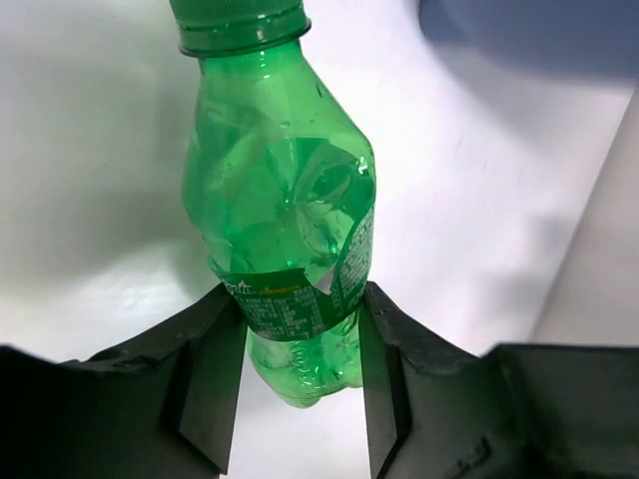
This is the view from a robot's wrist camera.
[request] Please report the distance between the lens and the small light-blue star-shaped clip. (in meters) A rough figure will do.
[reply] Not in the image
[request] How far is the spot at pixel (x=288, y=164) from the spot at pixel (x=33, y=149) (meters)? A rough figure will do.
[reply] 0.08 metres
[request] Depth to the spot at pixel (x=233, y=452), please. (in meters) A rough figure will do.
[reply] 0.23 metres
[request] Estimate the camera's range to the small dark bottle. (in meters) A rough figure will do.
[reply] No small dark bottle in view
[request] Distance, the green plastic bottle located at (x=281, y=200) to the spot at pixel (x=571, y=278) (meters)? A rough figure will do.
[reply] 0.57 metres
